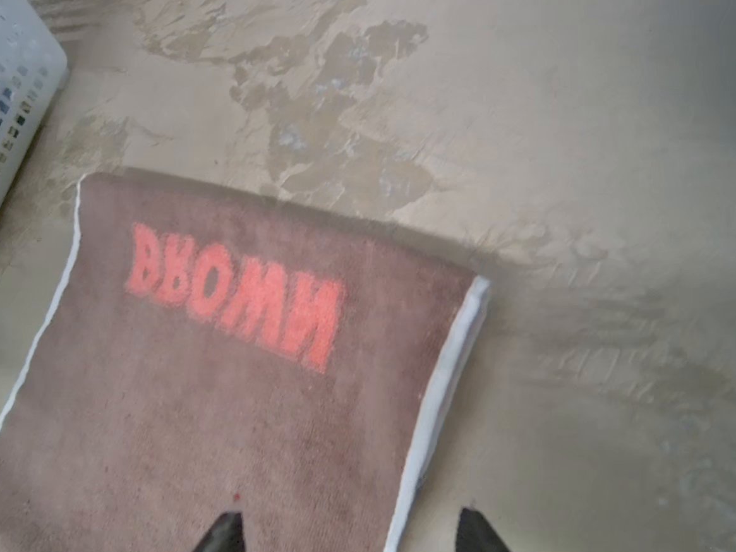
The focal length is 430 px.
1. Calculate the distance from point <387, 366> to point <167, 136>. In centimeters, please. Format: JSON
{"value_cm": 21.7}
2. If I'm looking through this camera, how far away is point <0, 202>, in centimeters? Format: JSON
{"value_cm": 32.6}
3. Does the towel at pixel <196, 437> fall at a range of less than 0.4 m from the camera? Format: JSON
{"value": true}
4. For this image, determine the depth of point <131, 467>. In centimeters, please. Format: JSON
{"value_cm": 21.1}
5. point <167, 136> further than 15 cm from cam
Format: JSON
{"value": true}
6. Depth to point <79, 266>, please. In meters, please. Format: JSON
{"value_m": 0.269}
